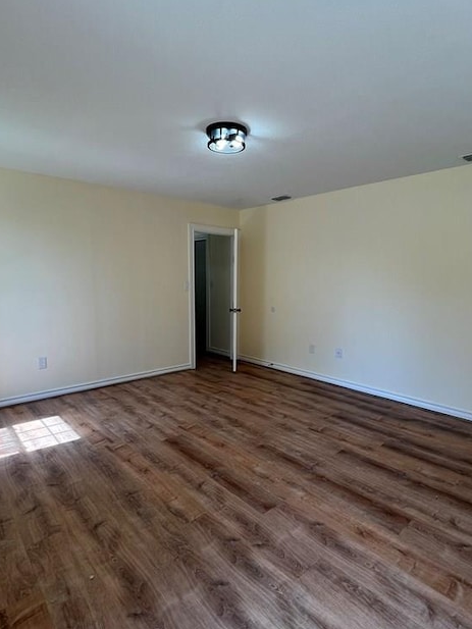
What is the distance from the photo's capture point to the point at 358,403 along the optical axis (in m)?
3.91

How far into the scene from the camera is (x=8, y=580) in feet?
5.14

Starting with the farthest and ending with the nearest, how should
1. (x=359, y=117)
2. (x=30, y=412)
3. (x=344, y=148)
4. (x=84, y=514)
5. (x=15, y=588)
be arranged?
(x=30, y=412) → (x=344, y=148) → (x=359, y=117) → (x=84, y=514) → (x=15, y=588)

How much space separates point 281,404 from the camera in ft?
12.7

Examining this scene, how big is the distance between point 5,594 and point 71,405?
2419 millimetres

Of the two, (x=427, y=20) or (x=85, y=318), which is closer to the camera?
(x=427, y=20)

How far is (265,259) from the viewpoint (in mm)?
5471

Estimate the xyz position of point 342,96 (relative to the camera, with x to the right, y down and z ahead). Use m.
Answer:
(0.62, -1.27, 2.16)

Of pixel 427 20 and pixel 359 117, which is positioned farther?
pixel 359 117

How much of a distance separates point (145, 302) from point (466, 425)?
3864mm

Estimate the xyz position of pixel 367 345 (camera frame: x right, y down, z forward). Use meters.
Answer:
(1.57, 0.38, 4.25)

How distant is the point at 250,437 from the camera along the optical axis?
3.04 meters

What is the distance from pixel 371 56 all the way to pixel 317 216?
9.68ft

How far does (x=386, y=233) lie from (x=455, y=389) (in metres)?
1.80

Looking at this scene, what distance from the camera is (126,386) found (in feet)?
14.5

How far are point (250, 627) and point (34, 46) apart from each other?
2747mm

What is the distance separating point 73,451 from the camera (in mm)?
2771

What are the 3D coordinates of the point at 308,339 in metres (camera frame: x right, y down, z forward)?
(1.00, 0.37, 4.92)

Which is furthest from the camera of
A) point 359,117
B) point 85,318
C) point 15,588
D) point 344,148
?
point 85,318

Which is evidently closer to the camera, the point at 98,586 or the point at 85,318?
the point at 98,586

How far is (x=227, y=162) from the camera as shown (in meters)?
3.36

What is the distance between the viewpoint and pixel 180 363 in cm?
520

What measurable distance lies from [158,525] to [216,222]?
4321 millimetres
